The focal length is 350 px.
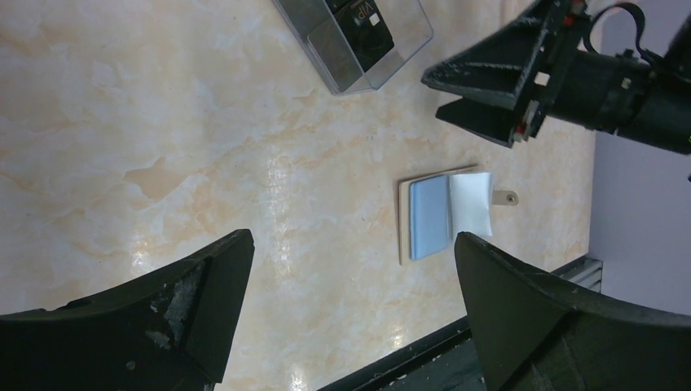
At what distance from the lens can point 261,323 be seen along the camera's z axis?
33.1cm

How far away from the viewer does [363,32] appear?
34.1cm

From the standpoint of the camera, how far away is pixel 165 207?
0.274 m

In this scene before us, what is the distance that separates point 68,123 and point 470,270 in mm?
268

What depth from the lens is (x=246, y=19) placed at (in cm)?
29.3

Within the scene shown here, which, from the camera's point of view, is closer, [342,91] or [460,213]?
[342,91]

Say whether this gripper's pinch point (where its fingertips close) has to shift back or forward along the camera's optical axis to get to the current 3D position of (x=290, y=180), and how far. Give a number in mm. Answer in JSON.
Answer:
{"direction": "forward", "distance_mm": 183}

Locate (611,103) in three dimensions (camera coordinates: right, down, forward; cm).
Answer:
(20.1, -7.2, 26.9)

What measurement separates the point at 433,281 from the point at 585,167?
45.3 centimetres

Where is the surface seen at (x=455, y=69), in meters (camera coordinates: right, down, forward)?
(0.086, -0.104, 0.289)

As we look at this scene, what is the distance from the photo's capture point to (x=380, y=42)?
0.354 meters

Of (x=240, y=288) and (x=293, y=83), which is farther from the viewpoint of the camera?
(x=293, y=83)

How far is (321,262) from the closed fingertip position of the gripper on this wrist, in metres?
0.221

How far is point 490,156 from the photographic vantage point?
0.508 m

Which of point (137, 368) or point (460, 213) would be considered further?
point (460, 213)

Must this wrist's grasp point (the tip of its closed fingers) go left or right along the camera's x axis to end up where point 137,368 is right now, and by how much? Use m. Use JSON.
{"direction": "left", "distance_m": 0.045}

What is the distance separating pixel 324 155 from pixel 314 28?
116mm

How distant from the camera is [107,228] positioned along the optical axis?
25.4 cm

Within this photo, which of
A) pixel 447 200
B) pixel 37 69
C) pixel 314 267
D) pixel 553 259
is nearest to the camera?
pixel 37 69

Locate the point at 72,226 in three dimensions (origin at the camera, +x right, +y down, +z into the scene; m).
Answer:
(-0.193, 0.021, 0.242)

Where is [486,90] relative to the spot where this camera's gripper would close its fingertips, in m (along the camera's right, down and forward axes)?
(0.104, -0.100, 0.122)

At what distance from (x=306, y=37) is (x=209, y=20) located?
8.2cm

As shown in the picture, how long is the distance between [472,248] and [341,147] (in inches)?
9.72

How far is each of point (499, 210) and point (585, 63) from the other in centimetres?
29.4

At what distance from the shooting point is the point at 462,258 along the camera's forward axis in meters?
0.140

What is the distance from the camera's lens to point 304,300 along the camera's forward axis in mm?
355

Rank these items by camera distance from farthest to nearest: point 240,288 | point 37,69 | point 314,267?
point 314,267, point 37,69, point 240,288
